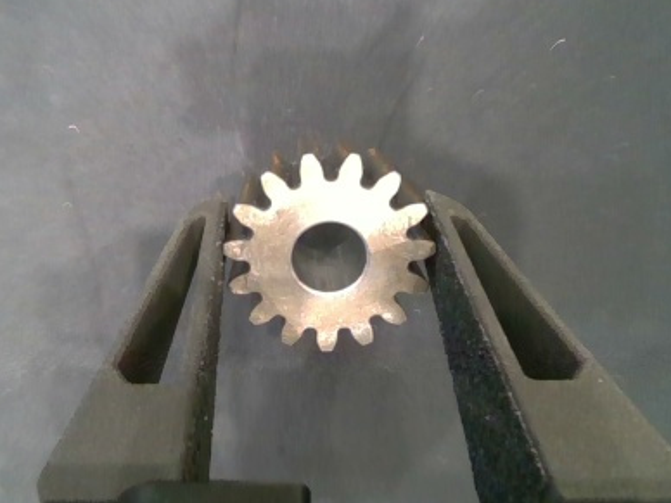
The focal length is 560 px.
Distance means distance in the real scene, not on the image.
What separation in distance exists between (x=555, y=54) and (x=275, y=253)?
0.09m

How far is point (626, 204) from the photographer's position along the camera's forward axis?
156mm

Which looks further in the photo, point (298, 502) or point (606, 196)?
point (606, 196)

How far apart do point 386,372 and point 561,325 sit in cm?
9.0

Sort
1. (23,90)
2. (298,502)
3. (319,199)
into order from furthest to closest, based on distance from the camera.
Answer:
(23,90) > (319,199) > (298,502)

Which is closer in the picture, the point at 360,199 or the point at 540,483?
the point at 540,483

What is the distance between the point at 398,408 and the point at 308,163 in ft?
0.32

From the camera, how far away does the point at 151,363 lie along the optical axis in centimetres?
8.3

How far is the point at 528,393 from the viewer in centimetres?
7.7

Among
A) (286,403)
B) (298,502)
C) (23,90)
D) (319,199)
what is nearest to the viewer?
(298,502)

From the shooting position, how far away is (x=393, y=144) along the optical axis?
0.487 ft

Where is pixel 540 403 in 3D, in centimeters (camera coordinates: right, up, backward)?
(2.6, -1.9, -7.5)

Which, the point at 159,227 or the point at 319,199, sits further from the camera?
the point at 159,227

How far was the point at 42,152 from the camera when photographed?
146 mm

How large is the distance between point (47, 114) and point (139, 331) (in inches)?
3.60

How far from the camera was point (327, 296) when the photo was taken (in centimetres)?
11.7

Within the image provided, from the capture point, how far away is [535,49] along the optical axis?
14.2 centimetres

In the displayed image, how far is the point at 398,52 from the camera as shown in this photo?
14.1cm

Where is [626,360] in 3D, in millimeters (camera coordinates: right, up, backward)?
(82, -31, -172)

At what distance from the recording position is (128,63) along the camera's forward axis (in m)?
0.14

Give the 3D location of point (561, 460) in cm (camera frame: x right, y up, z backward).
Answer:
(2.6, -2.4, -6.9)

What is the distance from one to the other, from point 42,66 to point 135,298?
69 millimetres
